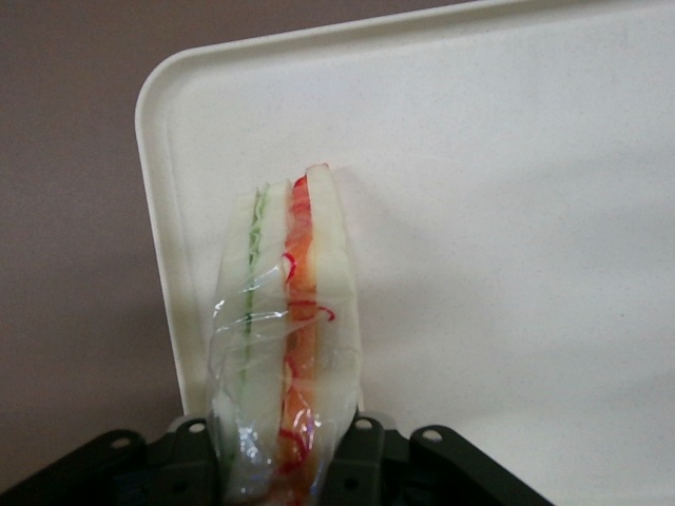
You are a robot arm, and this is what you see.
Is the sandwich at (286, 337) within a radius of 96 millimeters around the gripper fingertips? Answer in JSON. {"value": true}
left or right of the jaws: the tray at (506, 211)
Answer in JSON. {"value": "right"}
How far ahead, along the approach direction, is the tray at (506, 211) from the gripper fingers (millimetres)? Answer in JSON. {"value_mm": 48}
